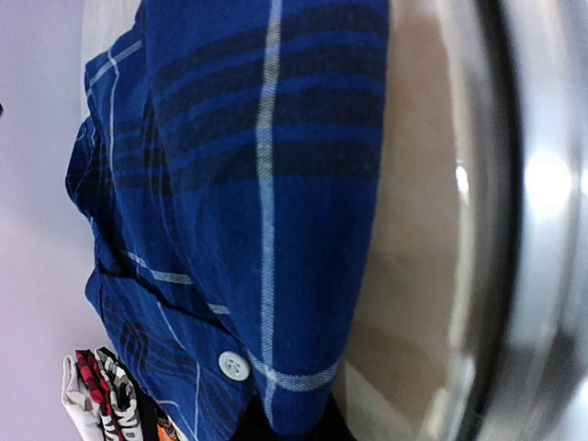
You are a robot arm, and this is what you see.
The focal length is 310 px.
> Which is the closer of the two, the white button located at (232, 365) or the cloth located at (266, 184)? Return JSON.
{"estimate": "cloth"}
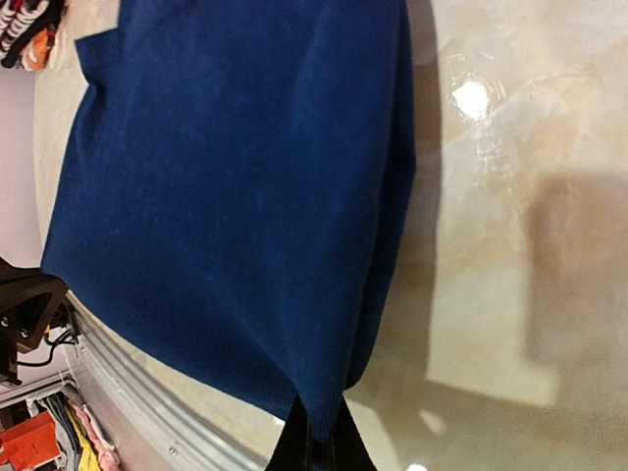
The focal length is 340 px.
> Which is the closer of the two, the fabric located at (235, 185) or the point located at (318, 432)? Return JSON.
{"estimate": "point"}
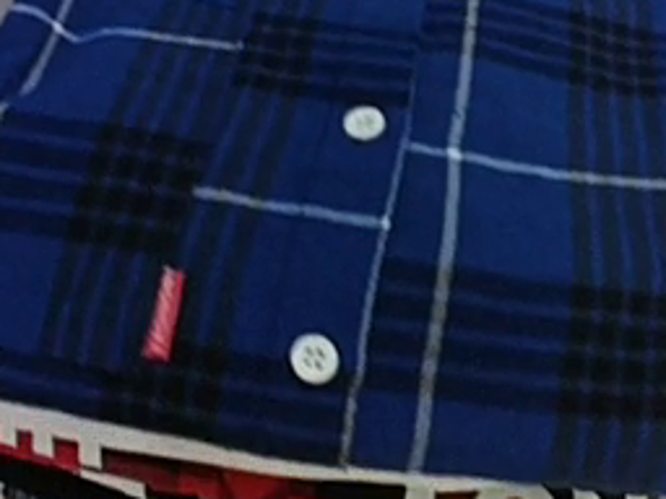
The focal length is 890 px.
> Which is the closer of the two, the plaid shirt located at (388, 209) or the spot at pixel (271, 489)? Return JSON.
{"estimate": "plaid shirt located at (388, 209)"}
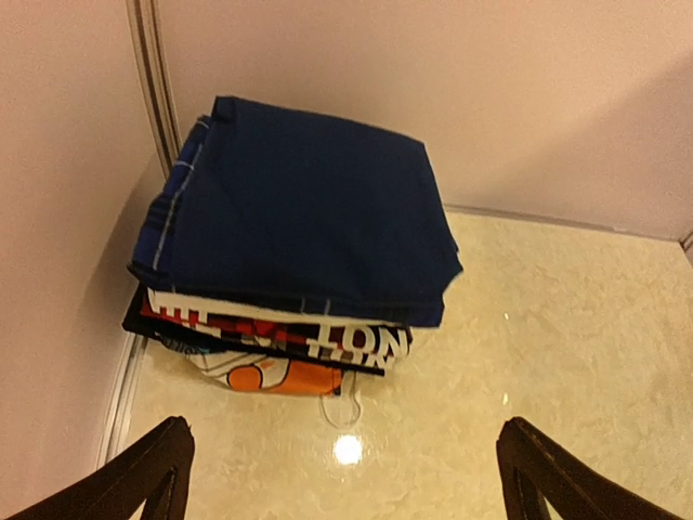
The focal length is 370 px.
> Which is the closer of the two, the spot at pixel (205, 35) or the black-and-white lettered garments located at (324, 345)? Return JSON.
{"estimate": "black-and-white lettered garments located at (324, 345)"}
